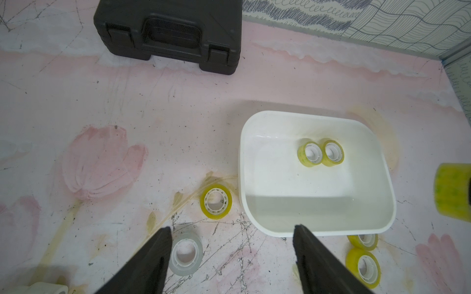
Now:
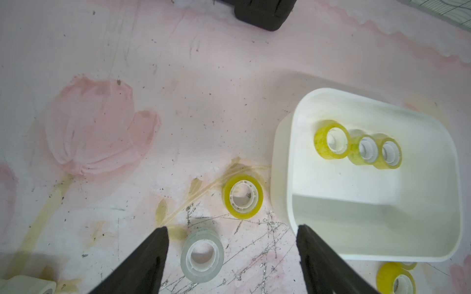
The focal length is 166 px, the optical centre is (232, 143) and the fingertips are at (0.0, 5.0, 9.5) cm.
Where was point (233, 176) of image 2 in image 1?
[208, 187]
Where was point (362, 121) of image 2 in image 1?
[306, 131]
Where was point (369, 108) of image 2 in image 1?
[306, 121]
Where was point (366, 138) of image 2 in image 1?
[310, 144]
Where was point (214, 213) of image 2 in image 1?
[194, 219]
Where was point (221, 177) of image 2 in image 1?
[198, 189]
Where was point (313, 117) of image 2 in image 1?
[266, 133]
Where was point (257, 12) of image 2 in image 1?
[214, 65]
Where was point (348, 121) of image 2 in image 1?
[296, 132]
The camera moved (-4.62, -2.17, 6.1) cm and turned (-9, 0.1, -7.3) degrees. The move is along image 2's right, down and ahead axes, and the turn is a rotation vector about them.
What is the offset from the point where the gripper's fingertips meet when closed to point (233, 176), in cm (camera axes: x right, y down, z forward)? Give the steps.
Match in image 1: (208, 187)
Lens distortion: small
Without the rotation = (208, 187) rotated by (9, -0.1, 7.3) degrees = (205, 157)
Parallax in x = 205 - 233 = -28 px
Pixels from centre = 205 - 232 = -27 px
Depth = (focal length * move right - pixels from centre * move ahead) / parallax = (166 * (-4.62) - (-27) * 6.1) / (-28) = (-766.92 - (-164.7)) / (-28) = -602.22 / (-28) = 21.5 cm
Right of the camera ≈ 0.1 cm
Down from the camera ≈ 4.0 cm
Offset = (right, down, depth) - fingertips = (0.1, 4.0, 21.5) - (0.0, 5.0, 9.5) = (0.1, -1.0, 12.0) cm
Would the fingertips close on that exact spot? no
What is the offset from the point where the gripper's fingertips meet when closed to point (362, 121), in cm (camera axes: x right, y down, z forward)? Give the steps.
Match in image 1: (306, 131)
Lens distortion: small
Without the rotation = (306, 131) rotated by (9, -0.1, 7.3) degrees = (310, 114)
Parallax in x = 310 - 362 = -52 px
Pixels from centre = 310 - 232 = 78 px
Depth = (focal length * move right - pixels from centre * move ahead) / parallax = (166 * (-4.62) - 78 * 6.1) / (-52) = (-766.92 - 475.8) / (-52) = -1242.72 / (-52) = 23.9 cm
Right of the camera ≈ 18.8 cm
Down from the camera ≈ -2.9 cm
Offset = (right, down, depth) - fingertips = (18.8, -2.9, 23.9) - (0.0, 5.0, 9.5) = (18.8, -7.9, 14.4) cm
Would the fingertips close on that exact spot? no
